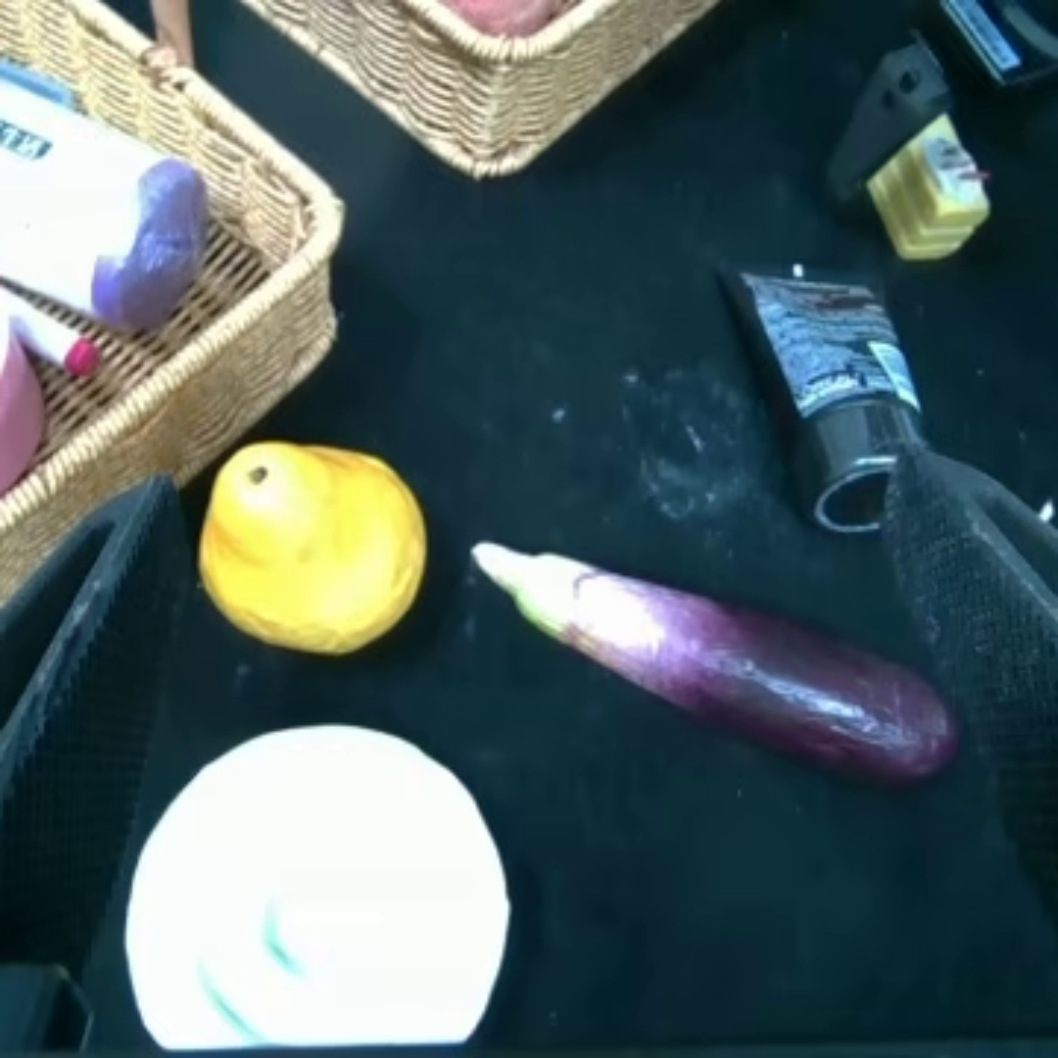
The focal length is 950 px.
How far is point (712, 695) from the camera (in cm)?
31.4
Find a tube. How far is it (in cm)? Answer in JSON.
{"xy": [830, 383], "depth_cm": 35.7}
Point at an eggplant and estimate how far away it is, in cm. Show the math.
Pixel: (753, 662)
Endpoints: (478, 562), (950, 751)
Span in the image = √((950 − 478)² + (751 − 562)²) = 508 px
Actual span ≈ 16.9 cm
Distance = focal length × actual span / span in the image = 950 × 16.9 / 508 = 31.6 cm
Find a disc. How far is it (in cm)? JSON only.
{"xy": [315, 900], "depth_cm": 28.0}
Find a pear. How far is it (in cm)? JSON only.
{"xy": [310, 545], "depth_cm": 27.4}
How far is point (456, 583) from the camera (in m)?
0.346
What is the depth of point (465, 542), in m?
0.353
